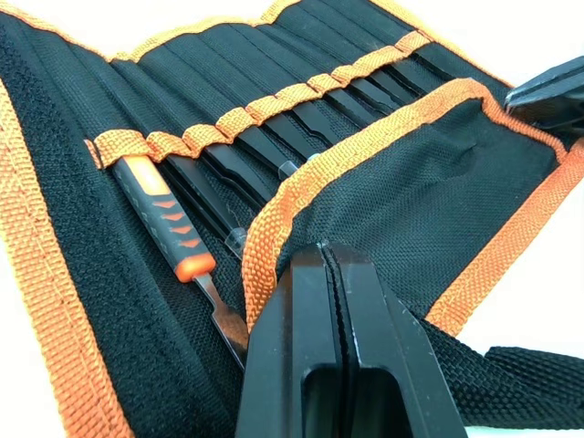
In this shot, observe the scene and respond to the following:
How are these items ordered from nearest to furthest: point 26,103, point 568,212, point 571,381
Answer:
point 571,381 < point 26,103 < point 568,212

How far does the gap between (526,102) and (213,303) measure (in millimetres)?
141

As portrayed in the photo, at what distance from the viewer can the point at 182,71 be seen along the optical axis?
133 mm

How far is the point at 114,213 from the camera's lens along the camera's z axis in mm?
92

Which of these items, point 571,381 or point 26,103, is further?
point 26,103

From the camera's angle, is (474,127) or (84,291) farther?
(474,127)

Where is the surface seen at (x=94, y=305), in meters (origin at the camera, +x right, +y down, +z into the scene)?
(-0.043, 0.019, 0.076)

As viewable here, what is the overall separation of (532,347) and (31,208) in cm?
13.8

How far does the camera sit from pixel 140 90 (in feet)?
0.409

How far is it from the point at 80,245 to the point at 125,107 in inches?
2.14

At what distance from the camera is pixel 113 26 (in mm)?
144

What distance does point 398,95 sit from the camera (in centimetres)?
14.7

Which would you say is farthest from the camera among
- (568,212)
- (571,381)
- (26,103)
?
(568,212)

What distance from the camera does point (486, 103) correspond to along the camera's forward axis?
14.9cm

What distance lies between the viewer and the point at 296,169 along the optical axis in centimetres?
11.3

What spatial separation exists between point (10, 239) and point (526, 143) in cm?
17.5

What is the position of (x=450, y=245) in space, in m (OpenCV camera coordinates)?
(0.049, 0.009, 0.110)

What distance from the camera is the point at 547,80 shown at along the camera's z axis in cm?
13.7

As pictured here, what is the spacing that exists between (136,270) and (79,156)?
0.039m

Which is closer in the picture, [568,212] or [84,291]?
[84,291]

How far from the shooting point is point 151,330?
0.249 ft

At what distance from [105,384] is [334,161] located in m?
0.084

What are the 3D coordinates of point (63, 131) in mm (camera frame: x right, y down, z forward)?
(-65, -24, 100)
